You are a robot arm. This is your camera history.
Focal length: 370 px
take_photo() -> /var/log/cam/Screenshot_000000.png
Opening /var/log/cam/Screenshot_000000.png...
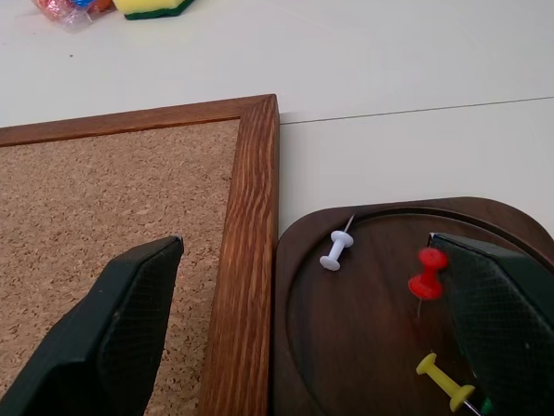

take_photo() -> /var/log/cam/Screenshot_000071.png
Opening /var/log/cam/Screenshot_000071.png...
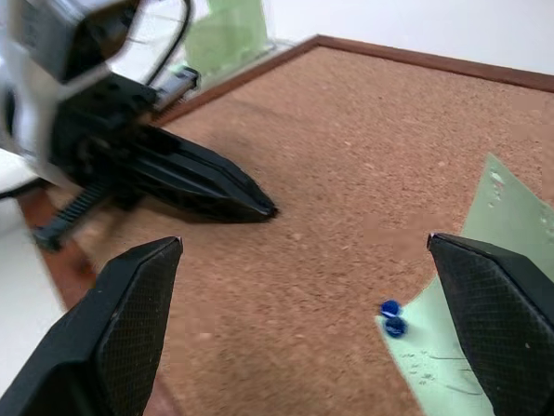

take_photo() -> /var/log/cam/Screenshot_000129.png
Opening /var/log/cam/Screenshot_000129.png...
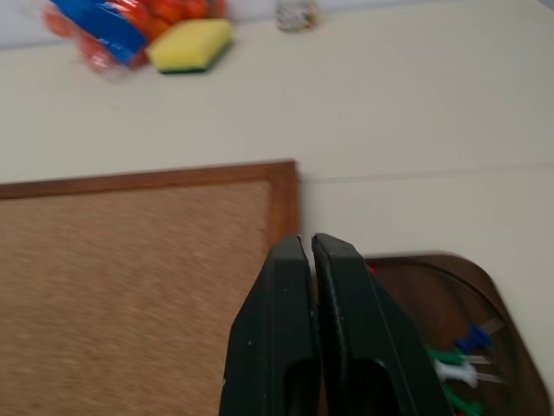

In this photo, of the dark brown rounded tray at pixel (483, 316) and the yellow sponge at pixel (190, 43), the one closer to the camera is the dark brown rounded tray.
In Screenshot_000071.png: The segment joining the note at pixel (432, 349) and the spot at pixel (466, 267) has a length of 5 cm.
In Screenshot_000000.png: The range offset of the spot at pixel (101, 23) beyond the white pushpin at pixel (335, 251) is 21 cm.
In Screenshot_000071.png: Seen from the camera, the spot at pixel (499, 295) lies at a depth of 7 cm.
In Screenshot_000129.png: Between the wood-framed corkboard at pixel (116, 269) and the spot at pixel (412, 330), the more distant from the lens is the wood-framed corkboard at pixel (116, 269).
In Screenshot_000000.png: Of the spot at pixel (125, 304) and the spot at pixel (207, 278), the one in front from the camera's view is the spot at pixel (125, 304).
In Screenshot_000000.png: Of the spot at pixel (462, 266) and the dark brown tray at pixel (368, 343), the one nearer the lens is the spot at pixel (462, 266).
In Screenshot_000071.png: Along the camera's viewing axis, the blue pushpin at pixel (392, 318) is 12 cm out.
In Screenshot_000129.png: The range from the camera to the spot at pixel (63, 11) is 38 cm.
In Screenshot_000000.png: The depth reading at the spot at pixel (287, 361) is 10 cm.
